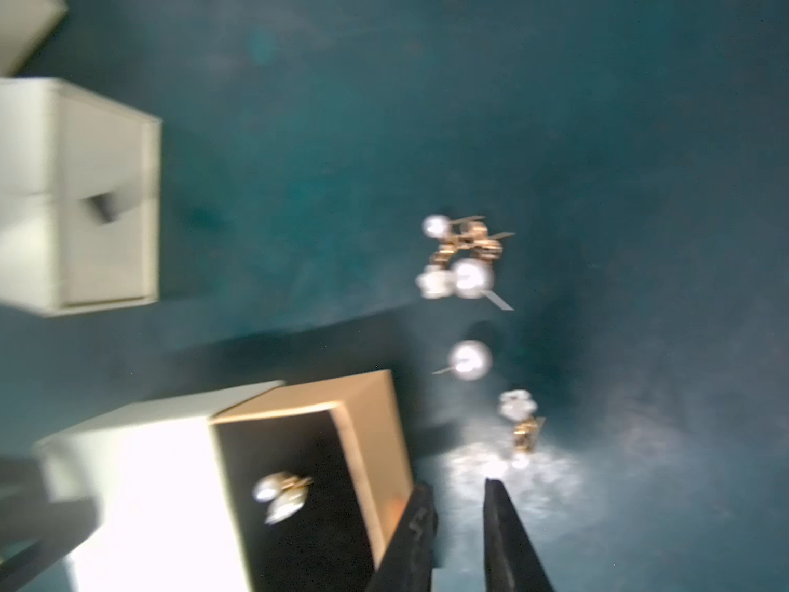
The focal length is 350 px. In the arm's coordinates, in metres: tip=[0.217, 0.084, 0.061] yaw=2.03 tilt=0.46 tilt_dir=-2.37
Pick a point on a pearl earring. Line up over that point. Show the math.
Pearl earring: at (471, 360)
Where the gripper would land: (465, 427)
Error right in the picture ≈ 0.003 m
Error up in the picture ≈ 0.029 m
Picture right, in the arm's axes = (cos(yaw), sin(yaw)) = (cos(2.03), sin(2.03)) = (-0.443, 0.896)
Picture up, in the arm's axes = (-sin(yaw), cos(yaw)) = (-0.896, -0.443)
Move = error right · picture right + error up · picture up = 0.003 · (-0.443, 0.896) + 0.029 · (-0.896, -0.443) = (-0.027, -0.010) m
Goal = tip + move = (0.217, 0.084) + (-0.027, -0.010) = (0.190, 0.074) m
Length of the move = √((-0.027)² + (-0.010)²) = 0.029 m
Lined up before the move (within 0.02 m)? 0.029 ≥ 0.02, so no
